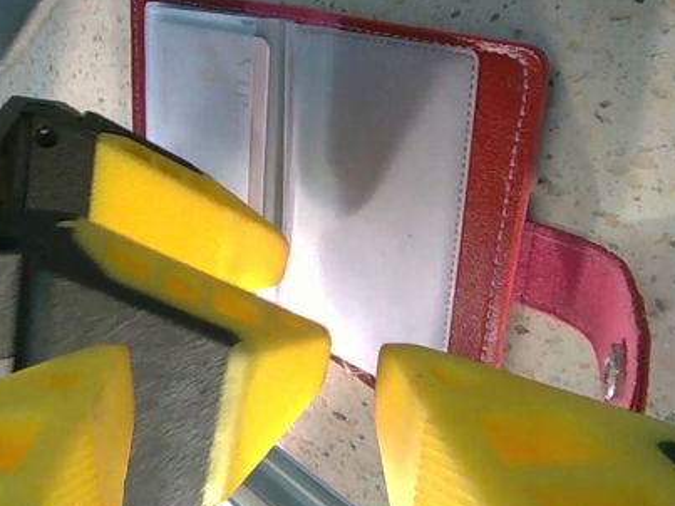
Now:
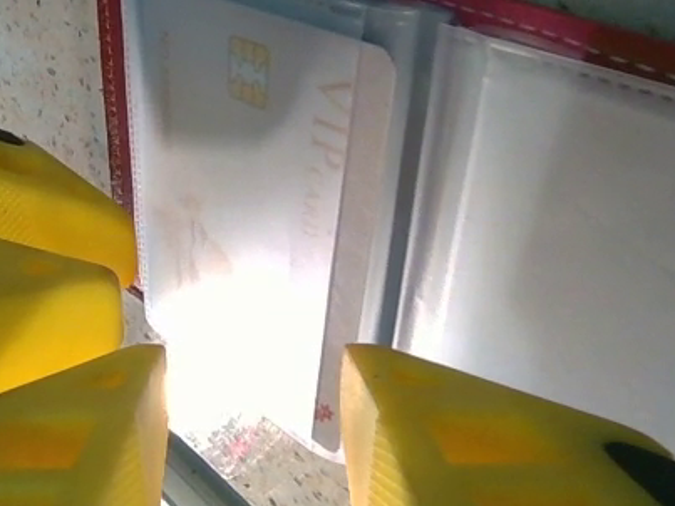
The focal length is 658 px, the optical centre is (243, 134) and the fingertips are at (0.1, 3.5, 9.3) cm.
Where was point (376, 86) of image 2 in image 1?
[261, 57]
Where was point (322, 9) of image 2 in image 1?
[238, 23]
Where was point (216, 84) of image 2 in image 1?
[191, 73]
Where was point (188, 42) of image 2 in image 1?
[178, 52]
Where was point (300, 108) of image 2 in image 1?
[229, 76]
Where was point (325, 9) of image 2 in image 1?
[239, 23]
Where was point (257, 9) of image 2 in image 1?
[210, 27]
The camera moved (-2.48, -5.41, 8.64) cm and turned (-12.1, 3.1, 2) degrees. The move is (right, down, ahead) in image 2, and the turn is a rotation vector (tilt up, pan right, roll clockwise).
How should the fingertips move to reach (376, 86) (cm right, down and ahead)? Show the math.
In image 1: (261, 57)
Lens distortion: small
With the camera's turn undone = (261, 57) rotated by (12.1, -3.1, -2) degrees = (220, -90)
Shift in y = -90 - 86 = -176 px
Pixels from centre = -90 - 134 = -224 px
Depth = (focal length * move down - pixels from centre * move ahead) / shift = (658 * (-5.41) - (-224) * 8.64) / (-176) = (-3559.78 - (-1935.36)) / (-176) = -1624.42 / (-176) = 9.2 cm
Right of the camera = (x - centre x) * depth / focal length = (376 - 243) * 9.2 / 658 = 1.9 cm
Down from the camera = (y - centre y) * depth / focal length = (86 - 134) * 9.2 / 658 = -0.7 cm
From the fingertips = (right, down, depth) - fingertips = (1.9, -0.7, 9.2) - (0.1, 3.5, 9.3) = (1.8, -4.2, -0.1) cm
Is that point where the fingertips would close? no
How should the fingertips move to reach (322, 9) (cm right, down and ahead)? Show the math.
In image 1: (238, 23)
Lens distortion: small
With the camera's turn undone = (238, 23) rotated by (12.1, -3.1, -2) degrees = (194, -127)
Shift in y = -127 - 9 = -136 px
Pixels from centre = -127 - 134 = -261 px
Depth = (focal length * move down - pixels from centre * move ahead) / shift = (658 * (-5.41) - (-261) * 8.64) / (-136) = (-3559.78 - (-2255.04)) / (-136) = -1304.74 / (-136) = 9.6 cm
Right of the camera = (x - centre x) * depth / focal length = (322 - 243) * 9.6 / 658 = 1.2 cm
Down from the camera = (y - centre y) * depth / focal length = (9 - 134) * 9.6 / 658 = -1.8 cm
From the fingertips = (right, down, depth) - fingertips = (1.2, -1.8, 9.6) - (0.1, 3.5, 9.3) = (1.1, -5.3, 0.3) cm
Is that point where the fingertips would close? no
